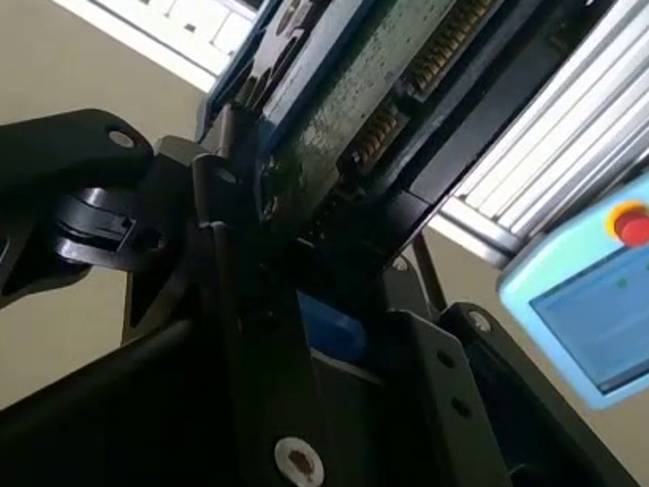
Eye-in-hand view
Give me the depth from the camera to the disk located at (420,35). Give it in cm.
Roughly 10.6 cm.
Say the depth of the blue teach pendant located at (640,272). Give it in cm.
Roughly 58.5 cm.
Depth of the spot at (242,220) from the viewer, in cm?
Roughly 10.8 cm.
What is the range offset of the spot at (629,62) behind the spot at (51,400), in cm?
Roughly 43.3 cm.
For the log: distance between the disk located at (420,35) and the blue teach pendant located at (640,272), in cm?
Roughly 54.8 cm.
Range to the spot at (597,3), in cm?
Roughly 9.8 cm.
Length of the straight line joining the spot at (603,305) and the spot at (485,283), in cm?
Roughly 101.0 cm.
